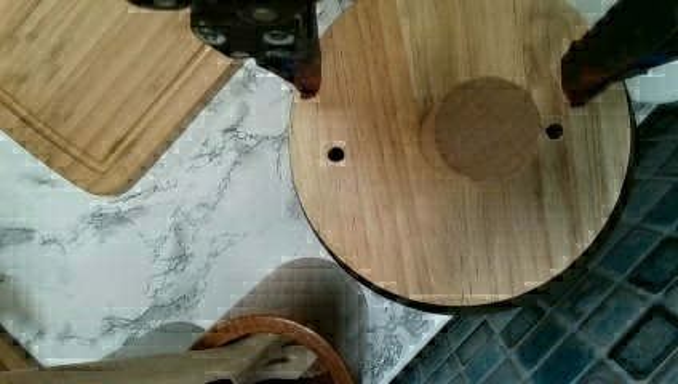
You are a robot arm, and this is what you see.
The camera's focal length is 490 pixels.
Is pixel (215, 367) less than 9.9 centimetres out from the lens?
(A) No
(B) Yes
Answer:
(A) No
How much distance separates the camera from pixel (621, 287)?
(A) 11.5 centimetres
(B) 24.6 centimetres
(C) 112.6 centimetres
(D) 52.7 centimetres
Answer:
(B) 24.6 centimetres
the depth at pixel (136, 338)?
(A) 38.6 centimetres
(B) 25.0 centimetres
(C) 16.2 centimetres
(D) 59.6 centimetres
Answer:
(A) 38.6 centimetres
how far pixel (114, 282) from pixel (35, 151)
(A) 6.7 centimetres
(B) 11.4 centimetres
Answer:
(B) 11.4 centimetres
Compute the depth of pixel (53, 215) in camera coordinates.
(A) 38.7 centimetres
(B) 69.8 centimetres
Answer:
(A) 38.7 centimetres
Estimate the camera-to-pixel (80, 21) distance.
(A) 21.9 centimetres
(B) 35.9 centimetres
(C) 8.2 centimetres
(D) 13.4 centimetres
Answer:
(B) 35.9 centimetres
